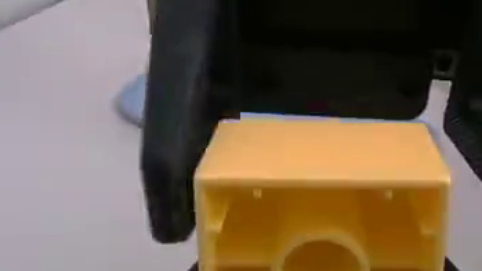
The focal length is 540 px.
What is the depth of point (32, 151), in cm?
46.8
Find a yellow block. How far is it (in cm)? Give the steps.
Location: (323, 213)
Endpoints: (199, 264), (442, 264)
Apparent size = 442 − 199 = 243 px
Real size ≈ 3.1 cm
Depth = focal length × real size ÷ apparent size = 540 × 3.1 ÷ 243 = 6.9 cm
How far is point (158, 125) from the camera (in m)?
0.070
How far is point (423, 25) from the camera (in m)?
0.137
